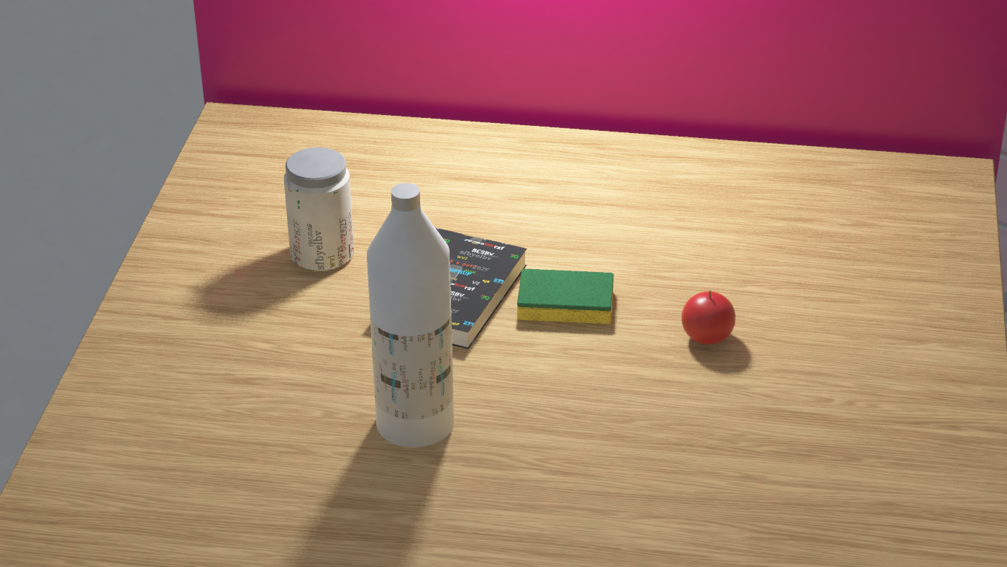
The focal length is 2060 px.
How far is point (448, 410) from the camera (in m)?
2.29
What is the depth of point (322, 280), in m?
2.55
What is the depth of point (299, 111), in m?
2.88
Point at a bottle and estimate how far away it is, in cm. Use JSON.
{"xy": [411, 324], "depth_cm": 219.0}
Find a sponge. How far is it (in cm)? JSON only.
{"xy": [565, 296], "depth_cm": 247.2}
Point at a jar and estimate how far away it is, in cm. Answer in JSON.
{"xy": [319, 209], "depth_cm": 250.3}
